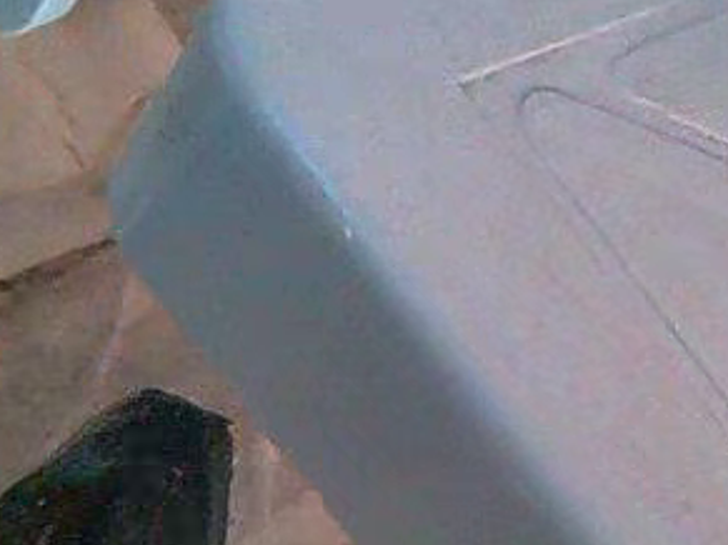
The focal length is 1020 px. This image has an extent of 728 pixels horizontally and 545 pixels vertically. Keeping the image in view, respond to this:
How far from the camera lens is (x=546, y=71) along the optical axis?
0.494ft

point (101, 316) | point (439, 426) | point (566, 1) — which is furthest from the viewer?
point (101, 316)

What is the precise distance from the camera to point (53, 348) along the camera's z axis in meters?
0.884

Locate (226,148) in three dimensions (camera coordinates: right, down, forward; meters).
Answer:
(-0.016, -0.015, 0.128)

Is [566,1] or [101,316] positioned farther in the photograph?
[101,316]

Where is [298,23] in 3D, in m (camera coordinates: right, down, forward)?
(-0.007, -0.030, 0.129)

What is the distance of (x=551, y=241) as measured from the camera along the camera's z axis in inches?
5.27

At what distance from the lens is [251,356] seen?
138mm

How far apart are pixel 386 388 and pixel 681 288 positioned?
48 millimetres

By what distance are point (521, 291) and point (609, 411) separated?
1.8cm

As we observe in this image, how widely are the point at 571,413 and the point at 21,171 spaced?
2.986ft

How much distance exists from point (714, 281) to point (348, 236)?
0.059 metres

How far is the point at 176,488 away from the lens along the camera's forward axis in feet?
0.284

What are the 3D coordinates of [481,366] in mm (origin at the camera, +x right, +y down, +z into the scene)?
(14, 11, 117)

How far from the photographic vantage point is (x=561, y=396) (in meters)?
0.120

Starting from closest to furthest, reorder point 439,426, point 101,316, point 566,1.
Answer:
point 439,426 → point 566,1 → point 101,316

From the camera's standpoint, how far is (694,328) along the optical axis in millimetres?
139

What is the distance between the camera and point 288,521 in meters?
0.882

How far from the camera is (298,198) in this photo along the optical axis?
0.124 metres

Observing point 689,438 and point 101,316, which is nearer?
point 689,438

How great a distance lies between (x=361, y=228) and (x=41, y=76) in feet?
3.178

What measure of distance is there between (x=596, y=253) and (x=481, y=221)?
19 millimetres

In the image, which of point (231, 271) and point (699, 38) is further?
point (699, 38)
